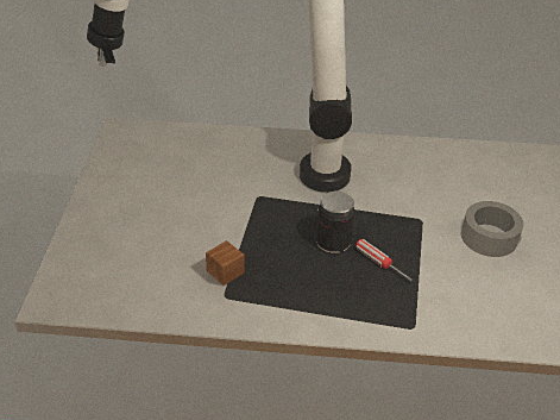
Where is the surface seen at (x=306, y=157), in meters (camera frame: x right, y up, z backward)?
(0.056, 0.113, -1.572)

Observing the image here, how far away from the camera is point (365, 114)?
9.516ft

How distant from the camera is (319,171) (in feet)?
5.033

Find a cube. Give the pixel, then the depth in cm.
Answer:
[225, 262], 130.6 cm

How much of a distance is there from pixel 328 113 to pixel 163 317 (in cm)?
50.2

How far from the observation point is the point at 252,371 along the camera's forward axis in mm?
1956

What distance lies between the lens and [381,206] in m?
1.511

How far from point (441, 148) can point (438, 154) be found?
0.084 feet

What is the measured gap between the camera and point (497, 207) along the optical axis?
1443 millimetres

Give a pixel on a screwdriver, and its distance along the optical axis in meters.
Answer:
(376, 256), 1.372 meters

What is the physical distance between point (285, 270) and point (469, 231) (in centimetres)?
36.3

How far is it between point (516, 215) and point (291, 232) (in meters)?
0.438

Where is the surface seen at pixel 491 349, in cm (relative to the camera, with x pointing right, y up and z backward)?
(35.9, -23.6, -123.9)

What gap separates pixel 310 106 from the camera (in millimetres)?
1449

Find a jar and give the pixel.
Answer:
(335, 221)

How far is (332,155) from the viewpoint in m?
1.502

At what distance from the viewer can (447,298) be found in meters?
1.324
